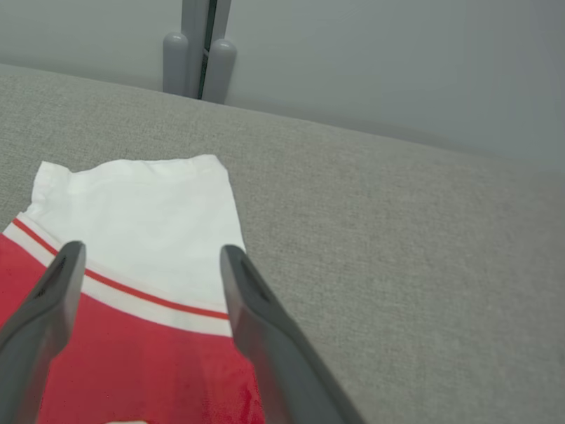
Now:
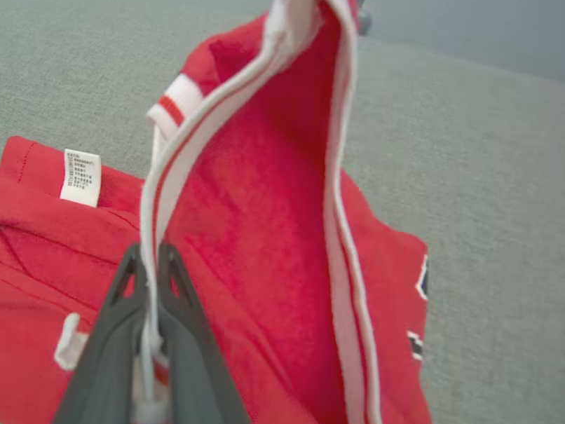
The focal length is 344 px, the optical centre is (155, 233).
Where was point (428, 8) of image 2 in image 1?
[286, 37]
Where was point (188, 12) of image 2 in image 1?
out of view
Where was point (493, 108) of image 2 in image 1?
[301, 202]
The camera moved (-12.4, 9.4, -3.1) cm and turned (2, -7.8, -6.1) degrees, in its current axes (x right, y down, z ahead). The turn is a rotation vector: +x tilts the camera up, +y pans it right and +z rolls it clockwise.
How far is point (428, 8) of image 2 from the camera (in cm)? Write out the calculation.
In image 1: (286, 37)
Lens distortion: too large to triangulate
Estimated depth ≈ 46.5 cm
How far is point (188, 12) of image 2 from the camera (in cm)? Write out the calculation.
In image 1: out of view, so can't triangulate
Estimated depth ≈ 34.3 cm
